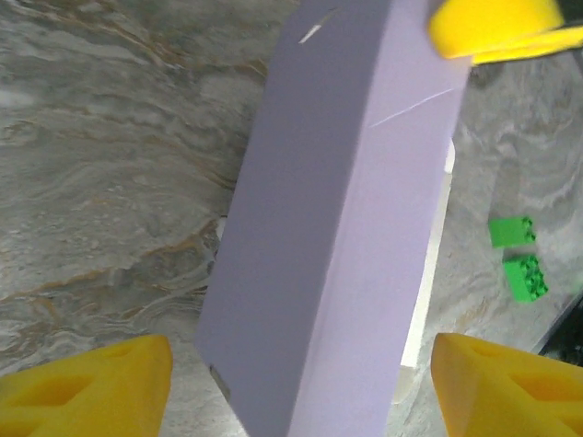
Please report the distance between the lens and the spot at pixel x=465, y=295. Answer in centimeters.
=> About 37.9 cm
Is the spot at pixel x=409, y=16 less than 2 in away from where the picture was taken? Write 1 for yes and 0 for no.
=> 0
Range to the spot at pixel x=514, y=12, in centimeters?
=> About 11.8 cm
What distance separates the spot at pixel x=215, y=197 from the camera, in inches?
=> About 11.7 in
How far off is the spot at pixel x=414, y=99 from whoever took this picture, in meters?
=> About 0.132 m
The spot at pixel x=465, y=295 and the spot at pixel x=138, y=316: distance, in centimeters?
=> About 31.9 cm
